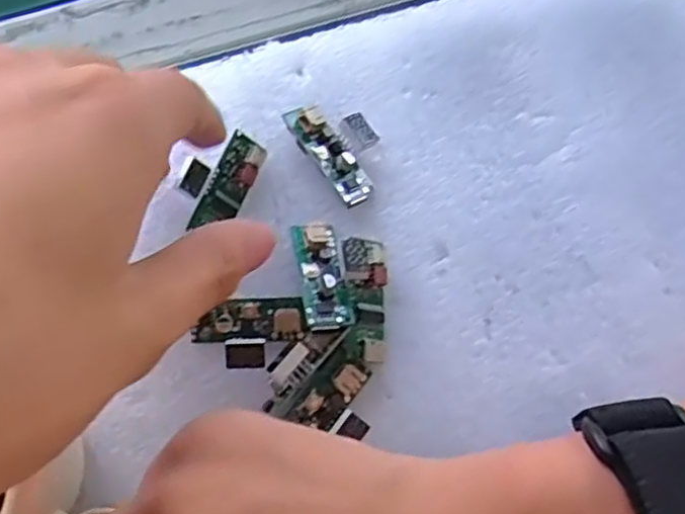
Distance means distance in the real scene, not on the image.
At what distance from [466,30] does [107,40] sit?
0.144 m

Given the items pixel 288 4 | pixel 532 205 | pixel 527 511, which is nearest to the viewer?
pixel 527 511

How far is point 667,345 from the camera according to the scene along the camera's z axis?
22.8cm

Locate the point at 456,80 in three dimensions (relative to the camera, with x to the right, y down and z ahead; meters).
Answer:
(0.040, -0.062, 0.252)

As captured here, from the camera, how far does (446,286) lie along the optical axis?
0.759ft

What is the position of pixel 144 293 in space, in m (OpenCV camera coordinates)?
(-0.039, 0.007, 0.137)

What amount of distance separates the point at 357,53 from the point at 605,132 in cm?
9.0

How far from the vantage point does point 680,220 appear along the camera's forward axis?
0.241 meters

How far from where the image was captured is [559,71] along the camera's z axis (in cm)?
25.4

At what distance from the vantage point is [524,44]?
0.839 feet

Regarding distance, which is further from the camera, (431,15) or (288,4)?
(288,4)

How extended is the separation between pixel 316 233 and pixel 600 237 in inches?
3.77

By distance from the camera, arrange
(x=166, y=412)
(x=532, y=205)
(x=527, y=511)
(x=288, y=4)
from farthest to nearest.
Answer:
1. (x=288, y=4)
2. (x=532, y=205)
3. (x=166, y=412)
4. (x=527, y=511)

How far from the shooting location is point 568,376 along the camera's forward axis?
0.736ft

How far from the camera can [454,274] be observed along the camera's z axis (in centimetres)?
23.3

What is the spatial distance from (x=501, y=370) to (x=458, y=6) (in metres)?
0.130

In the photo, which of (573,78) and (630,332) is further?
(573,78)

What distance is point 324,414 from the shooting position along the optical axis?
21.5cm

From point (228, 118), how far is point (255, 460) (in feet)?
0.440

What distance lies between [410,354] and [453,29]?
4.62 inches

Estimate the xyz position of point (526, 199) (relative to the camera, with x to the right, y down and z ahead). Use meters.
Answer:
(0.062, -0.019, 0.242)

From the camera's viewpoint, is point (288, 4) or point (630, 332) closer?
point (630, 332)

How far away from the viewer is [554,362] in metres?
0.225
